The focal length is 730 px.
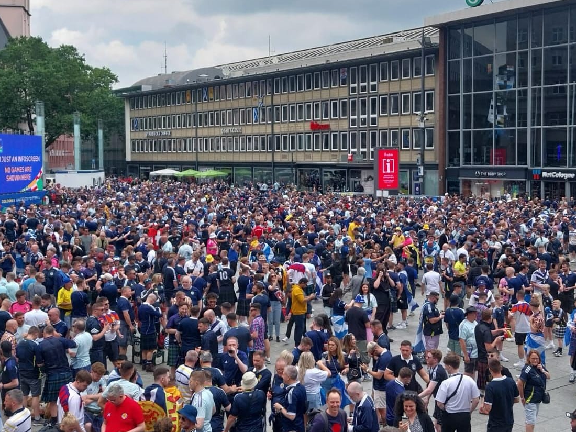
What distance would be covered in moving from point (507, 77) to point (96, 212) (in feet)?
102

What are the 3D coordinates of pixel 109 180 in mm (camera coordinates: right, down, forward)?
(-15448, -3083, 63902)

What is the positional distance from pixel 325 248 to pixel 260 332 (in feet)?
26.7

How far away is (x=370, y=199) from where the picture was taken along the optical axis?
38.4 meters

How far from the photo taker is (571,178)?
4523cm

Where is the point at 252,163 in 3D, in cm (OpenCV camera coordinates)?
(-355, -533, 7381)

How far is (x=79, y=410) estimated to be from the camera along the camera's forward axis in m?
8.51

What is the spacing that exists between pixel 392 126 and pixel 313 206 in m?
28.5

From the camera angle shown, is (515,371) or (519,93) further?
(519,93)

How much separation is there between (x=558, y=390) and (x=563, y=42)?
38.3 meters

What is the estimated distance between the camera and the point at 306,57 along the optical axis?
3037 inches

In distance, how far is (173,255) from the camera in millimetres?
17861

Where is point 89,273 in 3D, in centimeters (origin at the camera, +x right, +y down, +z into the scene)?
(-421, 123, 1566)

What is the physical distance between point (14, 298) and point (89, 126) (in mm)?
65817

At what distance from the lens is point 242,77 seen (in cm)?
7334

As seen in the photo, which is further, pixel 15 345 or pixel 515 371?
pixel 515 371

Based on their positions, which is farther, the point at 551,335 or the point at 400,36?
the point at 400,36

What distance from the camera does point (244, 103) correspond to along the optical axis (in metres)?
74.9

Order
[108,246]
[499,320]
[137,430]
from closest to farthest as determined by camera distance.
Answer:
[137,430] → [499,320] → [108,246]

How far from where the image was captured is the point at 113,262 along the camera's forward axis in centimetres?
1632

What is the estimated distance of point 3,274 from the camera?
633 inches

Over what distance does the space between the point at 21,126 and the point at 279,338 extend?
69018mm

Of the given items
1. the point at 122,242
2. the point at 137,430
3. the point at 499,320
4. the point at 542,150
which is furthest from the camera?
the point at 542,150
